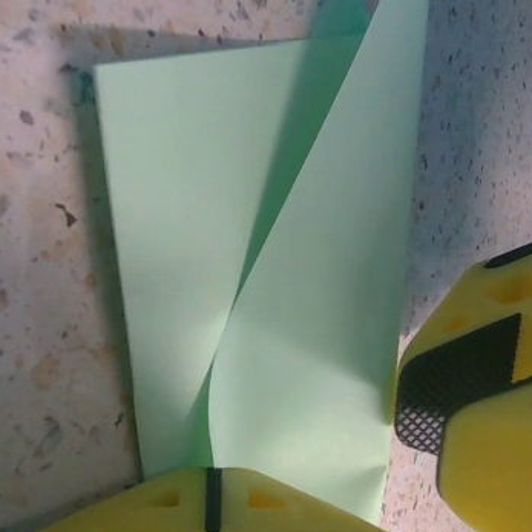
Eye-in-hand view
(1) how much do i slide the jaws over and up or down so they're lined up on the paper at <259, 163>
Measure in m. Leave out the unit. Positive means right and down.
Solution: (0.007, -0.046)
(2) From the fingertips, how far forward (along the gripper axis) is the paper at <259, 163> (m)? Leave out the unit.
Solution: 0.027
